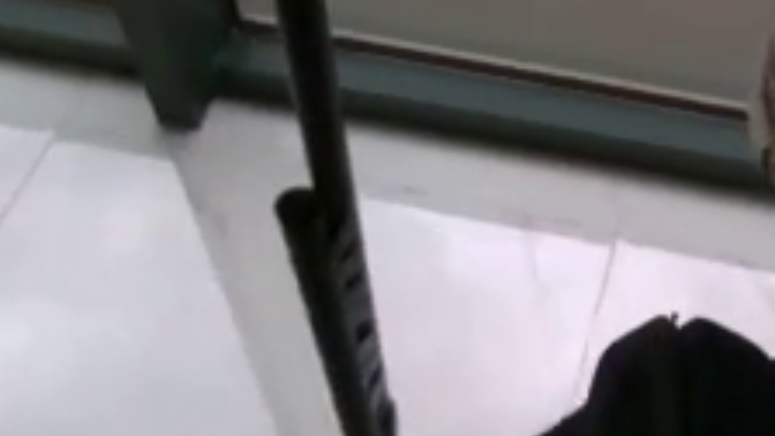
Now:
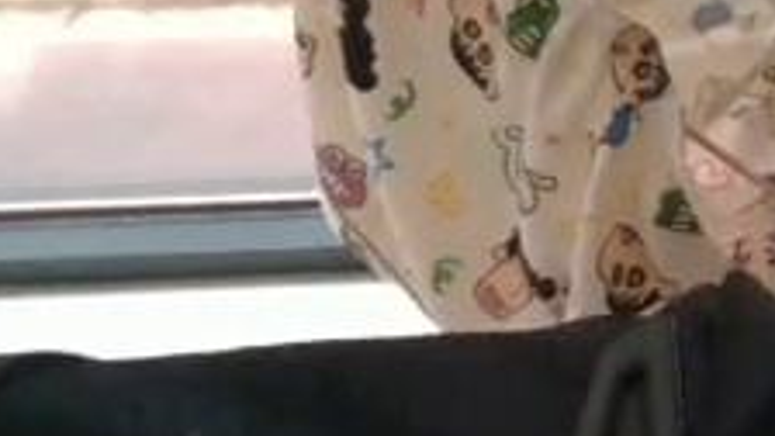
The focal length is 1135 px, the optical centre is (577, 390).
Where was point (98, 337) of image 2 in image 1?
[423, 185]
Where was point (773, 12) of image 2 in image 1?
out of view
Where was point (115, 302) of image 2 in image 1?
[447, 156]
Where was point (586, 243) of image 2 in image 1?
out of view
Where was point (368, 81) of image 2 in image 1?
out of view
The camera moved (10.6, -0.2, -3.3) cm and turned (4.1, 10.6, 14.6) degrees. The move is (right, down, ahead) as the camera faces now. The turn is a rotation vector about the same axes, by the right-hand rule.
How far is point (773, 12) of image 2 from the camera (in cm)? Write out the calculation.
Same point in image 1: out of view, so can't triangulate
Estimated depth ≈ 42.9 cm
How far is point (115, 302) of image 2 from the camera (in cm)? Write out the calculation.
Same point in image 1: (447, 156)
Lens distortion: small
With the camera's turn undone = (447, 156) rotated by (-4.1, -10.6, -14.6) degrees = (185, 299)
Parallax in x = 185 − 115 = 70 px
Pixels from centre = 185 − 577 = -392 px
Depth = (focal length × move right − pixels from centre × move ahead) ÷ parallax = (1135 × 10.6 − (-392) × (-3.3)) ÷ 70 = (12031 − 1293.6) ÷ 70 = 10737.4 ÷ 70 = 153.4 cm
